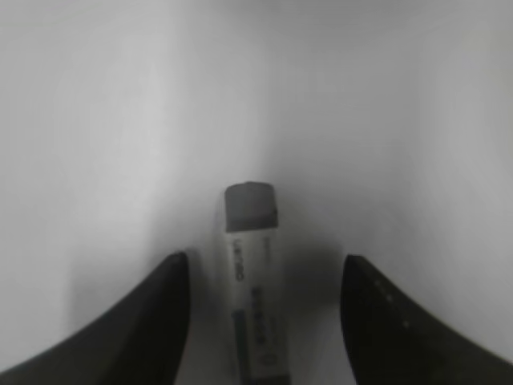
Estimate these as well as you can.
### Depth reading at the eraser seen at 256,297, in cm? Spell it out.
Twelve centimetres.

